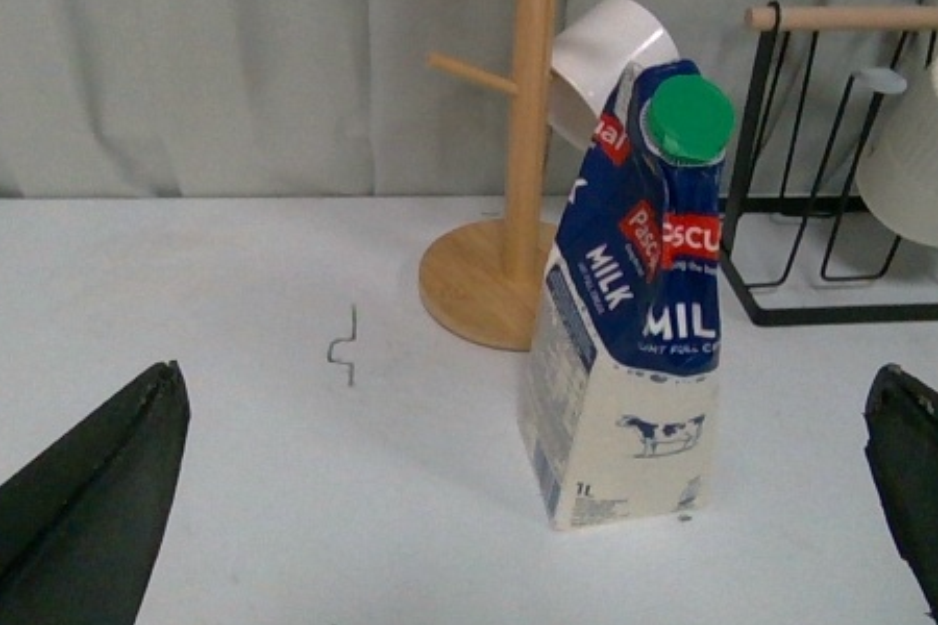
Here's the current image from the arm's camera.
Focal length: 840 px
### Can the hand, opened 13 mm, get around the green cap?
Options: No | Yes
No

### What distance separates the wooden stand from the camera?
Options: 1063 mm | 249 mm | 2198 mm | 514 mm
514 mm

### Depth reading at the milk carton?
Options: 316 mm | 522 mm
316 mm

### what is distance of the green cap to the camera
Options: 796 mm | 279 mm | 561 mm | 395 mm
279 mm

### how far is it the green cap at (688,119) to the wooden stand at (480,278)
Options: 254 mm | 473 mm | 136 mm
254 mm

